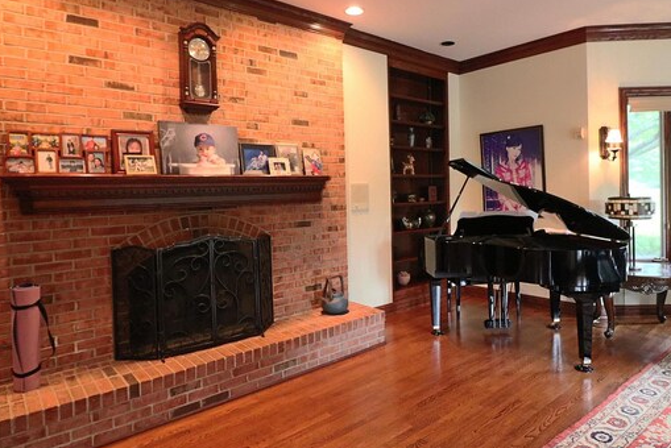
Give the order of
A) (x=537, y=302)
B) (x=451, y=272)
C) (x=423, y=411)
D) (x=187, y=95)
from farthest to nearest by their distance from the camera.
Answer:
(x=537, y=302) > (x=451, y=272) > (x=187, y=95) > (x=423, y=411)

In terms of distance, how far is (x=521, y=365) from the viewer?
343cm

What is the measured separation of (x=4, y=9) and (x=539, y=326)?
482 cm

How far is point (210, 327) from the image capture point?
11.1ft

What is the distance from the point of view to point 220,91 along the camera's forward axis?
3536 mm

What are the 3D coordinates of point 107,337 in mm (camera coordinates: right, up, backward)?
(-1493, -744, -3125)

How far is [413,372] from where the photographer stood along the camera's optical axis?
3.42m

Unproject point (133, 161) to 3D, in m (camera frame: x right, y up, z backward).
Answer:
(-1.34, 0.42, -3.10)

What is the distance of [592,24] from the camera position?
4266mm

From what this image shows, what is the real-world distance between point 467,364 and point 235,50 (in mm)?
3077

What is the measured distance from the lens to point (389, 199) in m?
4.97

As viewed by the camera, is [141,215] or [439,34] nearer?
[141,215]

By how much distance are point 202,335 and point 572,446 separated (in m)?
2.44

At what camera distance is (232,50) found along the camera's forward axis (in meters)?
3.59

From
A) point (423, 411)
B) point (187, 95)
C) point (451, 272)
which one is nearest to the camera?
point (423, 411)

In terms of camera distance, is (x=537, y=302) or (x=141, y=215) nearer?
(x=141, y=215)

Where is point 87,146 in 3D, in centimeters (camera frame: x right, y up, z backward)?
(-158, 50, -299)

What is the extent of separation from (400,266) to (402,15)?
9.32 ft

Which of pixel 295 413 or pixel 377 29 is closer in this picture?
pixel 295 413

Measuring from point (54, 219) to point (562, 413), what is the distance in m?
3.32

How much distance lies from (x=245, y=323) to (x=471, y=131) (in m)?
3.77

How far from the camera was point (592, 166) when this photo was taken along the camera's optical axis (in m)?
4.52

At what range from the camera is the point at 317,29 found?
4085mm
